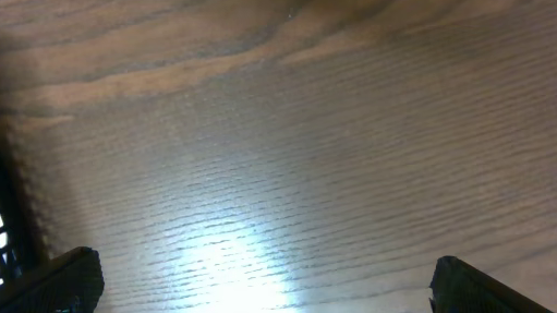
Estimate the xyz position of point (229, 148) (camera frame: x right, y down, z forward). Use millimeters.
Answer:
(-32, -5, 228)

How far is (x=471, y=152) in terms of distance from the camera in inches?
8.84

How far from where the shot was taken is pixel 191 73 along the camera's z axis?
0.721ft

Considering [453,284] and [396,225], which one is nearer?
[453,284]

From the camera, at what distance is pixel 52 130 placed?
228 mm

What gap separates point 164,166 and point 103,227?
63 mm

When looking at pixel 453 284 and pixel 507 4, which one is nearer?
pixel 453 284

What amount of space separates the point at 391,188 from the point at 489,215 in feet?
0.214

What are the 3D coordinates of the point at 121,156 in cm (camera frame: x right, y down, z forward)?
(-10.4, 0.0, 23.0)

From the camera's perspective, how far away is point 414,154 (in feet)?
0.740

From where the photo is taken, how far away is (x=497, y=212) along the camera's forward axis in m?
0.231

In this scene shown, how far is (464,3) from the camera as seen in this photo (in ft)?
0.686

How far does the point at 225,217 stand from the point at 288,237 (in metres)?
0.044

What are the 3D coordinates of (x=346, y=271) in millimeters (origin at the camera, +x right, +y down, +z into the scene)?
(45, 77, 241)

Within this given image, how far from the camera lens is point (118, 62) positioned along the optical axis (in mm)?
219

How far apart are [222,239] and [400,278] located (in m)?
0.122

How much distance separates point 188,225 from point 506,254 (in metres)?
0.210

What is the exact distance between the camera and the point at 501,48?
0.213 metres

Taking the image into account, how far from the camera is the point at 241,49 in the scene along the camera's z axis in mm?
217

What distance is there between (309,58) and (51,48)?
0.541ft

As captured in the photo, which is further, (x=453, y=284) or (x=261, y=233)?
(x=261, y=233)
